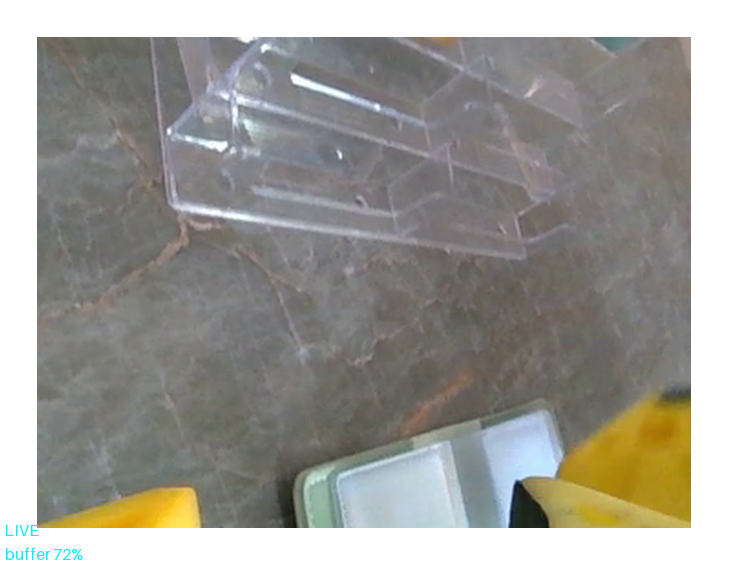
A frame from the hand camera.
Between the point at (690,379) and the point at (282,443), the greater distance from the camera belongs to the point at (690,379).
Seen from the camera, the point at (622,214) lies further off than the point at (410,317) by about 19.8 centimetres.
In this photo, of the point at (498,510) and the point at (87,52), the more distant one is the point at (498,510).
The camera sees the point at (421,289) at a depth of 27.8 centimetres.
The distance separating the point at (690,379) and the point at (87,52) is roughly 42.3 centimetres.
